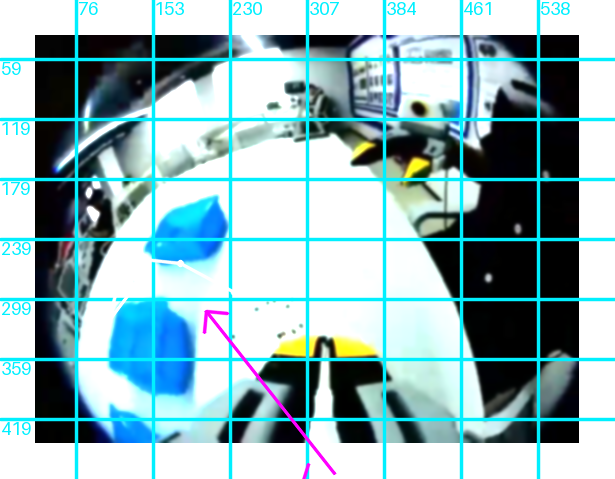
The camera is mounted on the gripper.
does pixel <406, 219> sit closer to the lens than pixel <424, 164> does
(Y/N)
N
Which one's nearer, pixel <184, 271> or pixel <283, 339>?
pixel <283, 339>
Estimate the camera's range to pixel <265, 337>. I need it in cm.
17.3
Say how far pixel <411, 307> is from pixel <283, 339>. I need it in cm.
14.4
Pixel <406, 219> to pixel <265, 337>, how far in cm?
27.0
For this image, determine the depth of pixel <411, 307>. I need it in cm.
17.8
